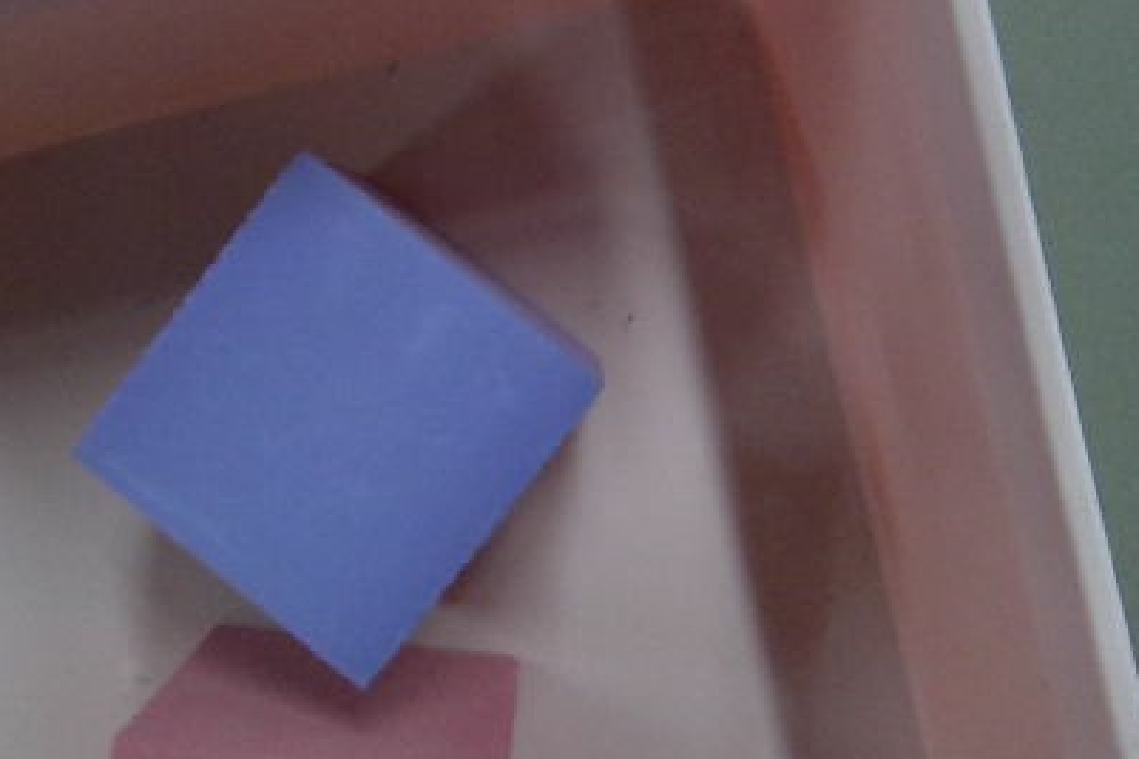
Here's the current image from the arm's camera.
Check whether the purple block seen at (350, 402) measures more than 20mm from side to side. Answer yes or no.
yes
